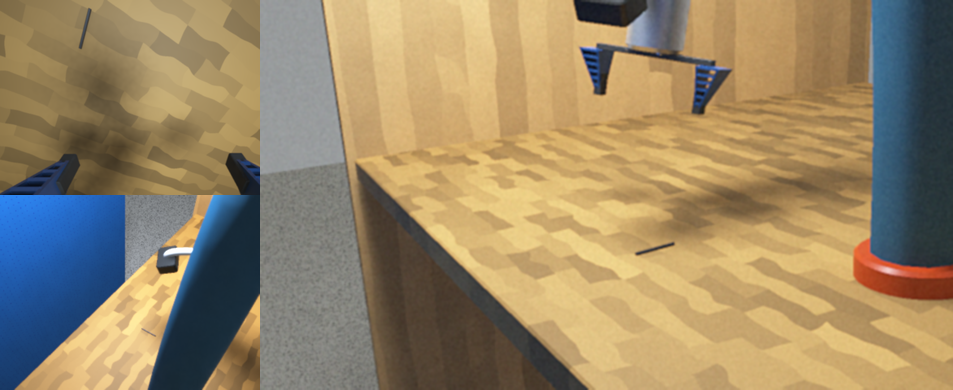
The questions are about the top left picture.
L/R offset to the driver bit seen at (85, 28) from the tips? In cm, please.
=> left: 7.1
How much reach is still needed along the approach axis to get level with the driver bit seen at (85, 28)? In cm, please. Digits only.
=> 11.1
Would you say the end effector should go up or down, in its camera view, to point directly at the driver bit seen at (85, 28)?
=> up
